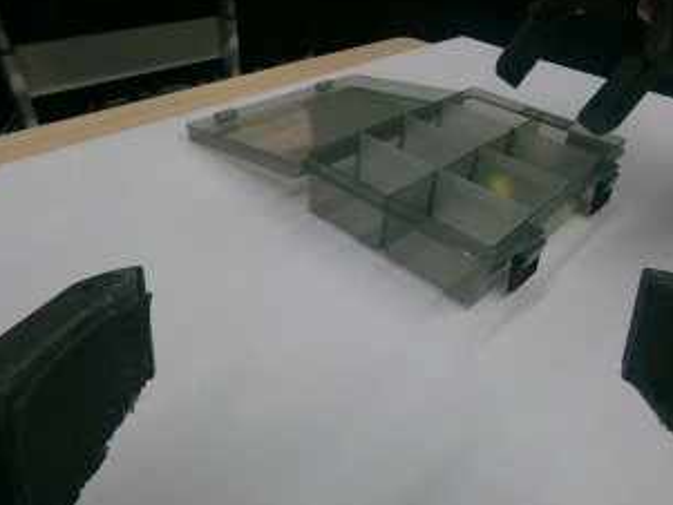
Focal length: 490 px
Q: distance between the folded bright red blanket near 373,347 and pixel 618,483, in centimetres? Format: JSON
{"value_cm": null}

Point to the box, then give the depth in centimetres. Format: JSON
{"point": [452, 191], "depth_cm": 28.8}

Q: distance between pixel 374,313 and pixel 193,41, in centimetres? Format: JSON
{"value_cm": 175.9}

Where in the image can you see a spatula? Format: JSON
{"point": null}

